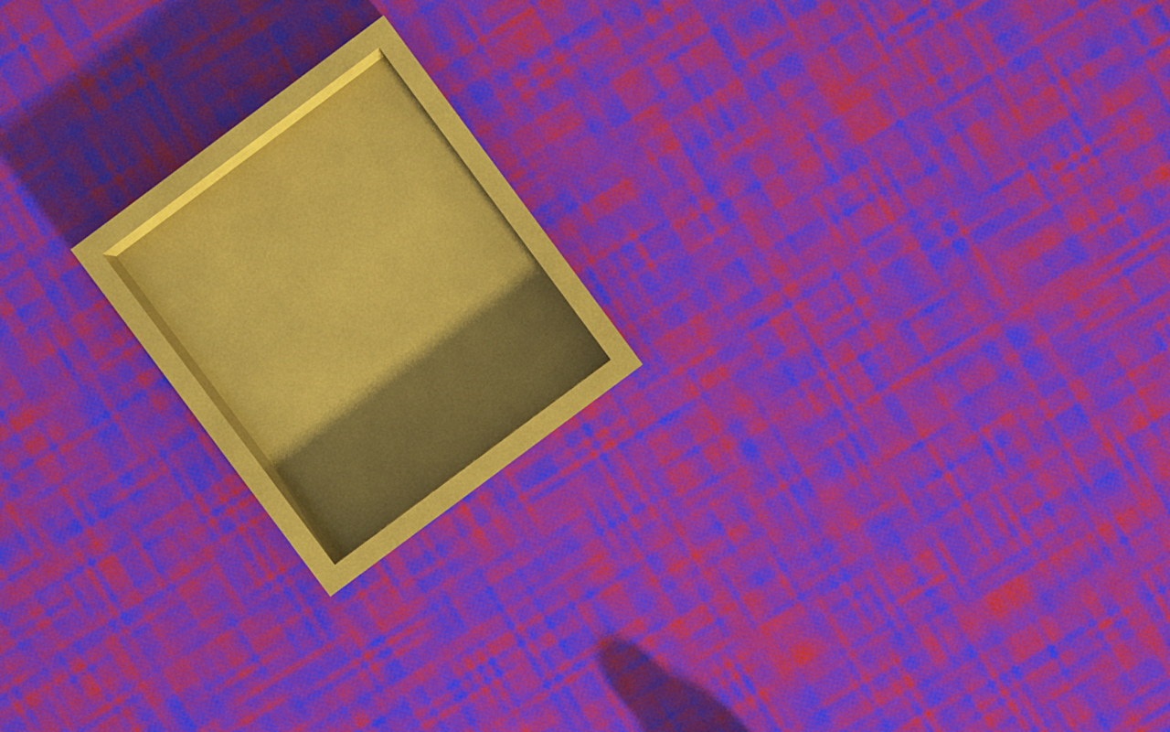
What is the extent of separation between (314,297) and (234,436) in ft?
0.142

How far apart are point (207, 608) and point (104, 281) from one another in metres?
0.093

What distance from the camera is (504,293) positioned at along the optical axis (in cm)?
48.3

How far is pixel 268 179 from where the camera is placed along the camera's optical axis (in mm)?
483

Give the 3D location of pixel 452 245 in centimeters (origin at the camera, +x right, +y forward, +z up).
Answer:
(-3.6, 48.3, 3.2)

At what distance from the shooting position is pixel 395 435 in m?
0.484

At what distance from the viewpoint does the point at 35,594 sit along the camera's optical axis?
488mm

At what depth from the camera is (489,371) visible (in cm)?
48.4

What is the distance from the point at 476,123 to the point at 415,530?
11.0cm

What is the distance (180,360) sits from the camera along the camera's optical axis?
0.470 meters

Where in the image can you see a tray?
(356,306)

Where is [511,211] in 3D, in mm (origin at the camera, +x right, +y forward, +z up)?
(-19, 469, 40)

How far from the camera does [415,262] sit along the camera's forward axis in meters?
0.483

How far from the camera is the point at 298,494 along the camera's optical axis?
1.590ft

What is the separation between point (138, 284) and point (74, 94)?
0.054 meters
